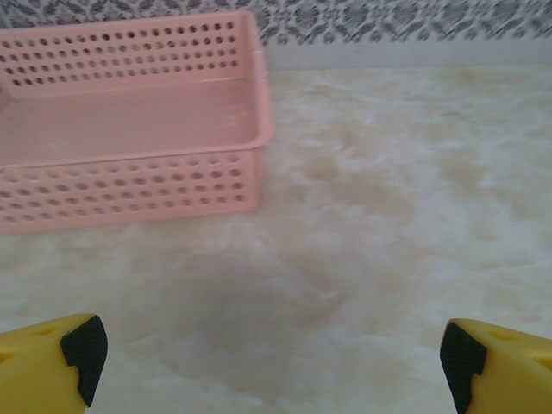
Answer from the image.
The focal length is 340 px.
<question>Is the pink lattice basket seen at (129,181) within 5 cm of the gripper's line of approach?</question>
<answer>no</answer>
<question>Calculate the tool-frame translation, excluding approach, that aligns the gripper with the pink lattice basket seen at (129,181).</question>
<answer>left by 10.8 cm; down by 2.1 cm</answer>
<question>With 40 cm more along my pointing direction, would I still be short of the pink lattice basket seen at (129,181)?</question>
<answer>no</answer>
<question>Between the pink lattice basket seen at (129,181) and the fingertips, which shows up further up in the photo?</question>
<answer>the pink lattice basket seen at (129,181)</answer>
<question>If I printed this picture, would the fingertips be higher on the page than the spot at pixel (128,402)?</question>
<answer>yes</answer>
